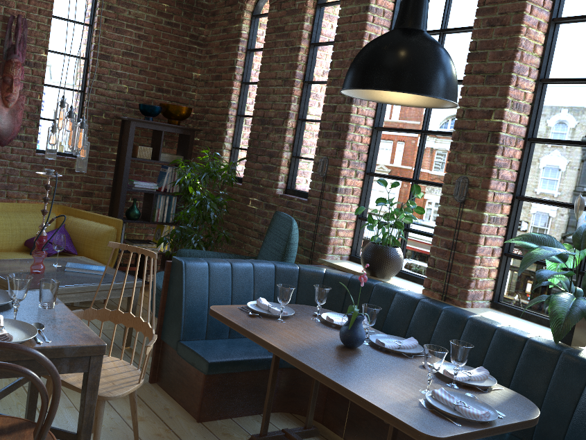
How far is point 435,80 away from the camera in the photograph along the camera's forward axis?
263cm

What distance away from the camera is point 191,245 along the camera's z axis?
16.4 ft

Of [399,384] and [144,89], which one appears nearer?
[399,384]

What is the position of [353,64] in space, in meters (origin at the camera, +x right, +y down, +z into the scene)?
(0.26, -0.69, 2.78)

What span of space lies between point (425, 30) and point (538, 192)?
140 centimetres

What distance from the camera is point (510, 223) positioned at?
3781mm

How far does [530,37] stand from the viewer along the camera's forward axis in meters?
3.59

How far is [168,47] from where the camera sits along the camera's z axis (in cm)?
600

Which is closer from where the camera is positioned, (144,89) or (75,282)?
(75,282)

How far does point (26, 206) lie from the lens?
5296 millimetres

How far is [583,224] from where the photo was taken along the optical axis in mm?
3266

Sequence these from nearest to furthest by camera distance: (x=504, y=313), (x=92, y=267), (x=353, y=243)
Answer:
(x=504, y=313)
(x=92, y=267)
(x=353, y=243)

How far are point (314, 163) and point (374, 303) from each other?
1328 millimetres

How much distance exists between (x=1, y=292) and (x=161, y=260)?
365cm

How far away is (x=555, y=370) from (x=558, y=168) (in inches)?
46.2

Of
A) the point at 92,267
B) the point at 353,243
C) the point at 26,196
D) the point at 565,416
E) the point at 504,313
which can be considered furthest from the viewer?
the point at 26,196

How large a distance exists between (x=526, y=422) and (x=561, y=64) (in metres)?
2.11

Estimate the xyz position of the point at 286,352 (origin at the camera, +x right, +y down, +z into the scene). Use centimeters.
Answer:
(-3, 60, 278)

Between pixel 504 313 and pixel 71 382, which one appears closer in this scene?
pixel 71 382

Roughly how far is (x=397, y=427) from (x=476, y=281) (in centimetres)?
165

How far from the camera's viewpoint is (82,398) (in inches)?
89.7

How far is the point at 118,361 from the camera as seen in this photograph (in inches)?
113

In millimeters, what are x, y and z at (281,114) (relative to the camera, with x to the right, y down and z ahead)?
(-104, -886, 5134)
